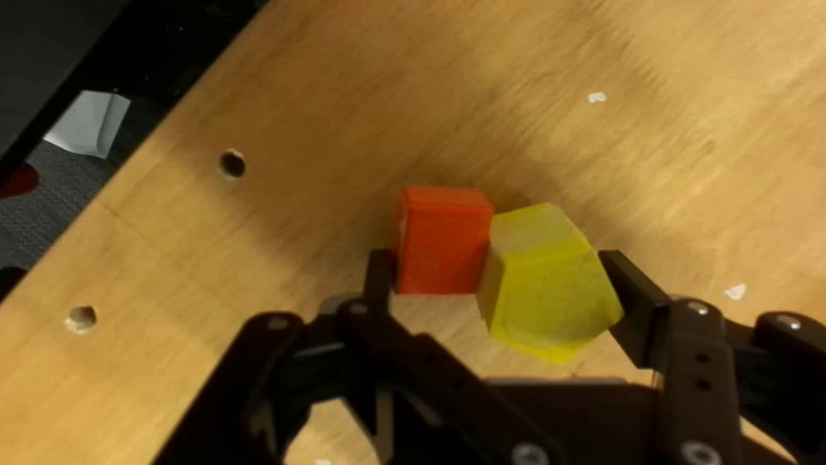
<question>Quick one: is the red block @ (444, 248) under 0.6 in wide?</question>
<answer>no</answer>
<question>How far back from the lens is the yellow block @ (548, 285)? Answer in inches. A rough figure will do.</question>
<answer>5</answer>
